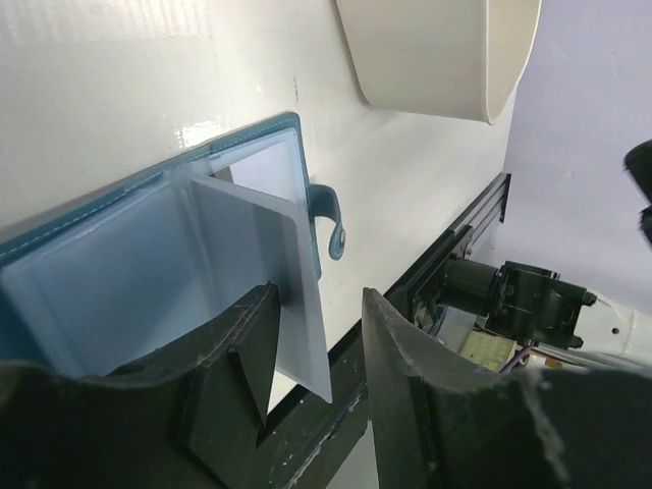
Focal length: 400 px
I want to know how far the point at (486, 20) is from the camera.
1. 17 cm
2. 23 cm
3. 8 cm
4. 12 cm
1
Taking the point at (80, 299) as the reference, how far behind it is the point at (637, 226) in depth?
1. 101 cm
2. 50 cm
2
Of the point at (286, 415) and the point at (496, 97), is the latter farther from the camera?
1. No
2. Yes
1
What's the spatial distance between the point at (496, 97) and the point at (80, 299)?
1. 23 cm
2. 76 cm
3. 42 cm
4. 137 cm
1
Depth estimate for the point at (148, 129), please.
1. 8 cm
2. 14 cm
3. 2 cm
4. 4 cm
2
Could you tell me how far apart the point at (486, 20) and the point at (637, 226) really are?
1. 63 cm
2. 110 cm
1
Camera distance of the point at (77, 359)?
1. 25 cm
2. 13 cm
2
